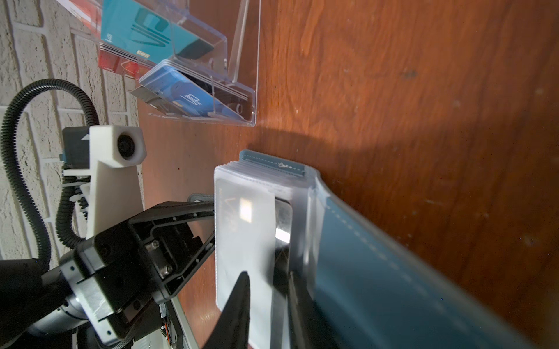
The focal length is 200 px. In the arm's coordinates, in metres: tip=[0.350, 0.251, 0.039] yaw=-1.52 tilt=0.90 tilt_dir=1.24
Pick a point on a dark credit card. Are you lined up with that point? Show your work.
Dark credit card: pixel (282, 223)
Spot straight below the gripper: (266, 282)
Offset right in the picture ≈ 0.006 m
Offset up in the picture ≈ 0.029 m
Picture right, in the arm's axes = (cos(yaw), sin(yaw)) = (cos(-1.52), sin(-1.52)) = (0.051, -0.999)
Picture up, in the arm's axes = (-sin(yaw), cos(yaw)) = (0.999, 0.051)
Move = offset right × picture right + offset up × picture up = 0.006 × (0.051, -0.999) + 0.029 × (0.999, 0.051) = (0.029, -0.005) m
Goal = tip + move = (0.350, 0.251) + (0.029, -0.005) = (0.379, 0.246) m
Length of the move = √(0.029² + (-0.005)²) = 0.029 m
Lined up (within 0.02 m)? 0.029 ≥ 0.02, so no
